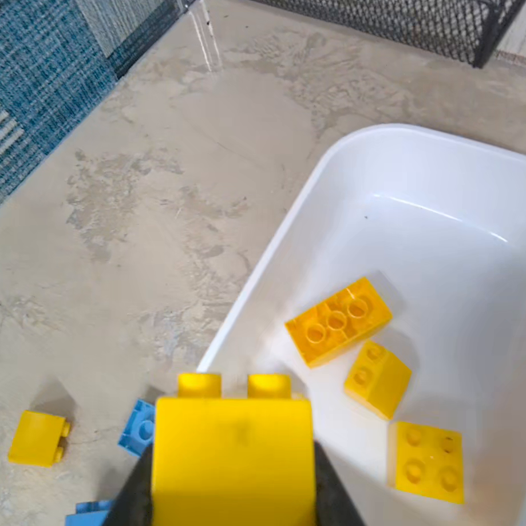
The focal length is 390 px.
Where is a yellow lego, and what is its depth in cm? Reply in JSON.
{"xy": [349, 315], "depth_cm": 25.8}
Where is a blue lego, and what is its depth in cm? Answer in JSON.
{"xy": [136, 432], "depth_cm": 27.1}
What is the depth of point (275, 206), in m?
0.34
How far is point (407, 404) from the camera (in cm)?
24.8
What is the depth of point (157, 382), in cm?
29.5
